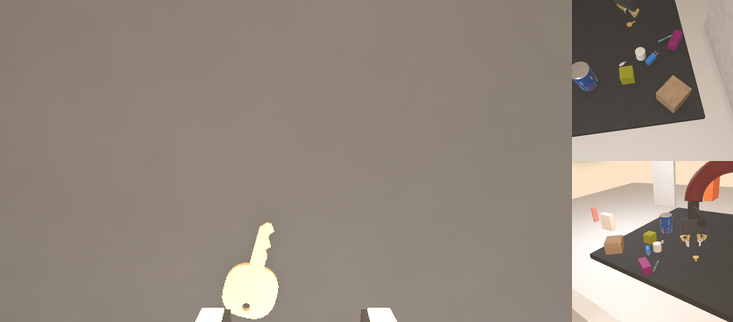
Input: please estimate depth for the key seen at x=252, y=282
Output: 19.1 cm
Input: How far off is the point at x=352, y=16 from whoever took this picture?
Output: 18.7 cm
Input: What's the length of the vector from the key seen at x=252, y=282 to the point at x=262, y=87?
Output: 9.3 cm
Input: distance from the point at x=88, y=42 to the point at x=523, y=285?
Output: 24.3 cm
Input: The point at x=503, y=218 closer than 10 cm to the lens?
Output: no
Input: The point at x=68, y=254 closer than 10 cm to the lens?
Output: no
Input: Estimate how far from the lens the point at x=523, y=285 is.
Output: 20.1 cm
